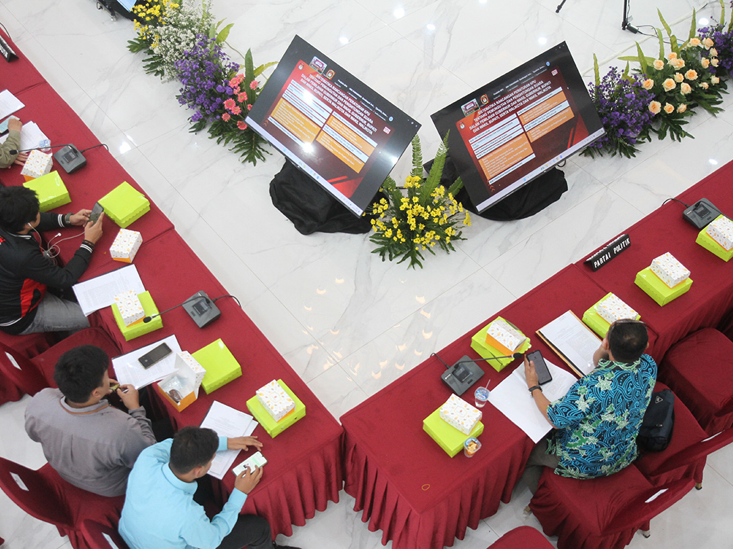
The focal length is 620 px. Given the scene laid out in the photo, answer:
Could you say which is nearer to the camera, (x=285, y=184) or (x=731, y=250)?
(x=731, y=250)

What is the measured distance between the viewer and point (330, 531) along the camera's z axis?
3465 mm

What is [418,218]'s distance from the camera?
14.6 feet

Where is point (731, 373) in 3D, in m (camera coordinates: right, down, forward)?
(2.07, 0.56, 3.59)

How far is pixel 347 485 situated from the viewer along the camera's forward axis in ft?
11.2

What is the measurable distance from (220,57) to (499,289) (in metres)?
3.00

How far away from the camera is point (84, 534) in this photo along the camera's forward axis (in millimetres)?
2553

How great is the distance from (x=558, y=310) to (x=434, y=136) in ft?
7.55

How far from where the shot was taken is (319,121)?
13.7 feet

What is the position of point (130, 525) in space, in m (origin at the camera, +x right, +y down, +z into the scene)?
(-1.03, 1.09, 2.68)

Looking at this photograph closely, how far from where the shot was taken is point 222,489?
3.05 metres

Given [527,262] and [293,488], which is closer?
[293,488]

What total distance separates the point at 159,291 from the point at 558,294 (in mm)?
2278

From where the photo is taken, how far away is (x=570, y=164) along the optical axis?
16.9 ft

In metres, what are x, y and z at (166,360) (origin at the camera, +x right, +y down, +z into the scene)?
(-1.03, 0.44, 3.18)

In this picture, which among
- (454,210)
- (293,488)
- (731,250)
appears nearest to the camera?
(293,488)

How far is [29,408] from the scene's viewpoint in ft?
9.34

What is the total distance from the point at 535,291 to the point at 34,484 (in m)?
2.75

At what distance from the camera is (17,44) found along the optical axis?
19.2 feet

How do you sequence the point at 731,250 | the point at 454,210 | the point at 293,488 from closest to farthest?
the point at 293,488 < the point at 731,250 < the point at 454,210

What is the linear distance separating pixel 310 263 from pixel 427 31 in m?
2.89

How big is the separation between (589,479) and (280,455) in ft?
5.11

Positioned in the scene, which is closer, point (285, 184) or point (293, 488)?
point (293, 488)
